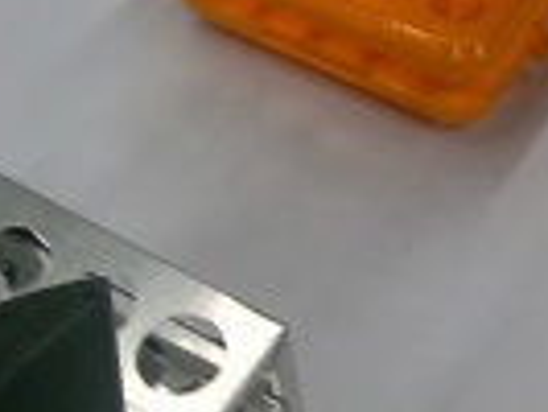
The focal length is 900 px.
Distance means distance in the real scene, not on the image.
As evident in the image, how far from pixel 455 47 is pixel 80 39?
0.498 ft

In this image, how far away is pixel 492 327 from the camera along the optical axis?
0.271 meters

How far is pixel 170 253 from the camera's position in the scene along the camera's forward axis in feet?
0.981

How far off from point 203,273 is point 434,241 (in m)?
0.075

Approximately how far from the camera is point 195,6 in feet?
1.118

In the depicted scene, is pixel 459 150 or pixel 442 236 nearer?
pixel 442 236

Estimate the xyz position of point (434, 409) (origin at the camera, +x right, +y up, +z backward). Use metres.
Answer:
(0.047, -0.060, -0.258)

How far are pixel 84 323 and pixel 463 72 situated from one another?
215 millimetres

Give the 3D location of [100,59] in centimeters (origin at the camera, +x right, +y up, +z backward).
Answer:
(-6.1, 5.3, -35.1)

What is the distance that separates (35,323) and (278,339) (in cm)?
11.7

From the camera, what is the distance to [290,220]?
302mm

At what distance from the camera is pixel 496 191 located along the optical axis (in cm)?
30.0

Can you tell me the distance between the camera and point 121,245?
213 millimetres

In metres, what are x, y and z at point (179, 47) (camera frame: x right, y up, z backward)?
(-0.033, 0.059, -0.352)

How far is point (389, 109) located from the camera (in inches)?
12.81

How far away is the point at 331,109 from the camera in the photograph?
328 mm

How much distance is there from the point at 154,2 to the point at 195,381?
20.9 centimetres

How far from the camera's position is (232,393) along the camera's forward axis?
0.189m

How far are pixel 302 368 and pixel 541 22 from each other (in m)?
0.155
